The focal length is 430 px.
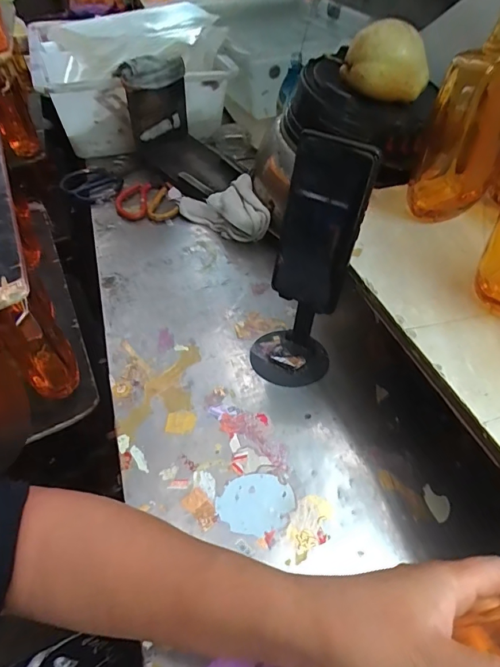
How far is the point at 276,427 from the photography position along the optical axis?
0.441 meters

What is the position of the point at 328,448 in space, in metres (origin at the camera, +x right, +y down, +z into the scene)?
(0.078, 0.115, 0.426)

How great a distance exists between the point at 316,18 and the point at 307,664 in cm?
134.3

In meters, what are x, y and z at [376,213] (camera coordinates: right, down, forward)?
(0.146, -0.139, 0.493)

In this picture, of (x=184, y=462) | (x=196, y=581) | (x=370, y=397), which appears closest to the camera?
(x=196, y=581)

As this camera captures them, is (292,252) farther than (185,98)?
No

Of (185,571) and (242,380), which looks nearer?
(185,571)

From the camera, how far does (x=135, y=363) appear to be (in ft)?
1.630

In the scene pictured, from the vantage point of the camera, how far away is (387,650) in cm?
20.0

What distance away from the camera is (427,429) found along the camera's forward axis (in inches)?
17.41

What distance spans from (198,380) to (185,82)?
0.560m

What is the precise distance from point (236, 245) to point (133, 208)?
0.188 meters

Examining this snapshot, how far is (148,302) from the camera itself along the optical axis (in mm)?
561

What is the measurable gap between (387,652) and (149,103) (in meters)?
0.778

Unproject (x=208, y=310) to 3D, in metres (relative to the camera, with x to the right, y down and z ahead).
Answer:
(-0.054, -0.030, 0.564)

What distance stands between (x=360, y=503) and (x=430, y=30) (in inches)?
24.01

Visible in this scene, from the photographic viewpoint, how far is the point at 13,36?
1.061m

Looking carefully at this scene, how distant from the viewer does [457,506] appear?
389 mm

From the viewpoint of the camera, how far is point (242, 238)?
667 mm

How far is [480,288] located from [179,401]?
31.5cm

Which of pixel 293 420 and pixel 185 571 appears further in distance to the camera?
pixel 293 420

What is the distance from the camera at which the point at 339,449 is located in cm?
42.6

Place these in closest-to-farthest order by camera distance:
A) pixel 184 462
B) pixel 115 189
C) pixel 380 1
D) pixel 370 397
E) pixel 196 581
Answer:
pixel 196 581 → pixel 184 462 → pixel 370 397 → pixel 115 189 → pixel 380 1
